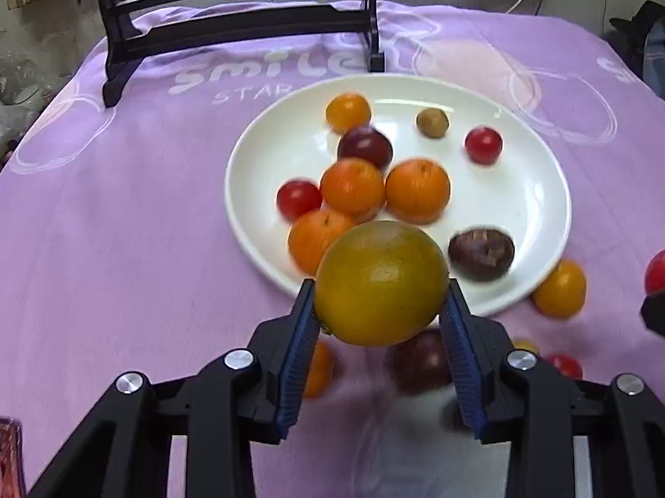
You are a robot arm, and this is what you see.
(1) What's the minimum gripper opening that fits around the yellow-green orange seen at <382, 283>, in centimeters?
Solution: In reality, the yellow-green orange seen at <382, 283> is 3.9cm wide.
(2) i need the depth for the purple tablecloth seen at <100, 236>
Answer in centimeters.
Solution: The camera is separated from the purple tablecloth seen at <100, 236> by 23.6cm.
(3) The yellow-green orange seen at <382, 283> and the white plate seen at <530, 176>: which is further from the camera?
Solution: Of the yellow-green orange seen at <382, 283> and the white plate seen at <530, 176>, the one farther from the camera is the white plate.
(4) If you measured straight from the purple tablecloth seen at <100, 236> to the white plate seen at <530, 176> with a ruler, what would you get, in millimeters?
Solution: The distance separating the purple tablecloth seen at <100, 236> and the white plate seen at <530, 176> is roughly 358mm.
